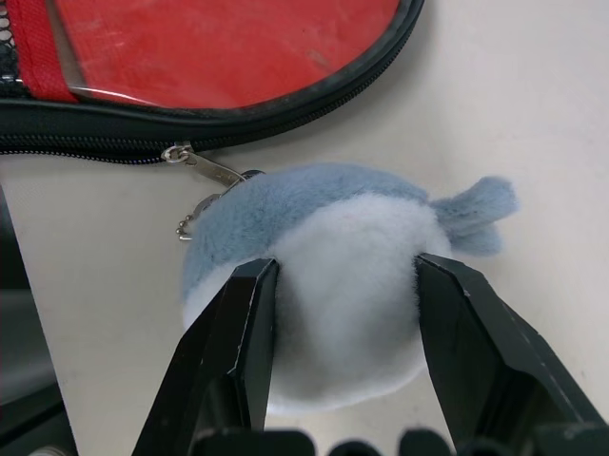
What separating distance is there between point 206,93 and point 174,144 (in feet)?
0.077

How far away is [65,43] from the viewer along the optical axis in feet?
0.441

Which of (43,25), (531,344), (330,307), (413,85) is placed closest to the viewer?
(531,344)

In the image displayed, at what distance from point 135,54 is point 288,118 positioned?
0.207 ft

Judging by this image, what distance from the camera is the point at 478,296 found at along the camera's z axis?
73 mm

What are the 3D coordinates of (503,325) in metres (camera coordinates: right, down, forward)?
(0.037, 0.018, 0.067)

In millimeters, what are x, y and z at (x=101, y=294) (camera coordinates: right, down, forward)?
(-75, 25, 142)

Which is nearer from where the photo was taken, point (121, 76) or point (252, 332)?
point (252, 332)

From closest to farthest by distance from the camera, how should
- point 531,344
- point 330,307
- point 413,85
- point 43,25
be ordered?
point 531,344 < point 330,307 < point 43,25 < point 413,85

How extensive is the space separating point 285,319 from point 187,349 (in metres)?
0.030

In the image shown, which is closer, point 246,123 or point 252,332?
point 252,332

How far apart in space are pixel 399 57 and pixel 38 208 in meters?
0.172

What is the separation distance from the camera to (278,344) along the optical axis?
0.093 meters

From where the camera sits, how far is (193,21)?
15.0 cm

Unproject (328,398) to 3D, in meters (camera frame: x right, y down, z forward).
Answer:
(0.008, 0.044, 0.096)

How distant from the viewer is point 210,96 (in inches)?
5.73

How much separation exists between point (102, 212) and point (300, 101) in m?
0.091

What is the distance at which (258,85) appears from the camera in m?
0.152

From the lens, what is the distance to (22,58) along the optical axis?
0.127 m

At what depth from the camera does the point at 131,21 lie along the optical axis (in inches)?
5.63

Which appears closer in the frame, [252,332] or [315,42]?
[252,332]

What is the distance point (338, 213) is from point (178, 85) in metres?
0.091

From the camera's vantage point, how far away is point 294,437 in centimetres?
5.6
